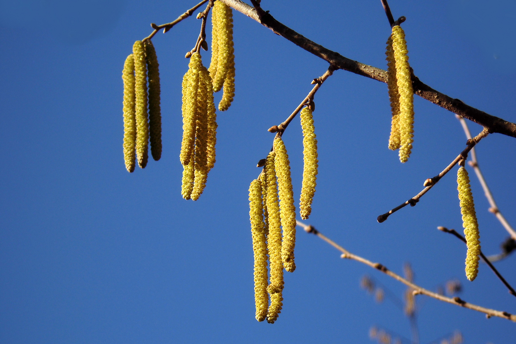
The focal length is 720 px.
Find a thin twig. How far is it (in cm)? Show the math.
Pixel: (437, 177)
Endpoints: (378, 222), (487, 132)
Size in the image = sqrt((487 - 378)^2 + (222 - 132)^2) = 141 px
Real size ≈ 6.0 cm
Distance = focal length * real size / size in the image = 720 * 6.0 / 141 = 30.6 cm
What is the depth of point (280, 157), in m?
0.30
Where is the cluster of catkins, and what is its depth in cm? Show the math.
Pixel: (278, 218)
Endpoints: (260, 320), (311, 103)
Size in the image = sqrt((311 - 260)^2 + (320 - 103)^2) = 223 px
Real size ≈ 9.1 cm
Distance = focal length * real size / size in the image = 720 * 9.1 / 223 = 29.4 cm
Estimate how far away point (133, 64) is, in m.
0.32
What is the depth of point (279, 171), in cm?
29.8
